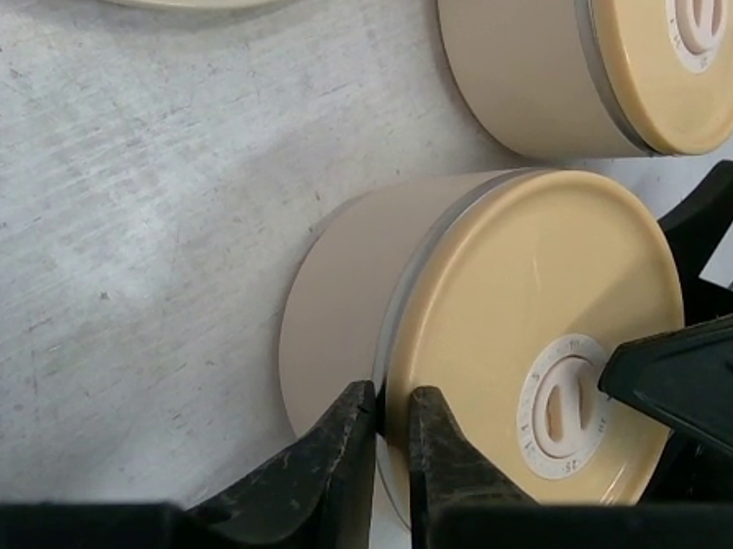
Q1. What's the distance to the spot at [402, 84] from the camera position?
A1. 22.6 cm

Q2. How far is the spot at [491, 323] from where the picture was taken?
A2. 15.9 cm

Q3. I need the actual distance from the spot at [402, 84] to the spot at [561, 213], not the on-screen one.
A3. 8.5 cm

Q4. Which is closer to where the photo was taken from, the spot at [453, 7] or the spot at [335, 356]?
A4. The spot at [335, 356]

Q5. please estimate depth for the spot at [579, 43]
A5. 18.7 cm

Q6. If you stretched a string from the spot at [97, 199] straight to the spot at [335, 356], how long would it be?
A6. 7.1 cm

Q7. How far away does the spot at [97, 199] sit from the point where this was shot?
A7. 16.7 cm

Q8. Distance between the spot at [491, 323] and the spot at [453, 7] please
A8. 11.9 cm

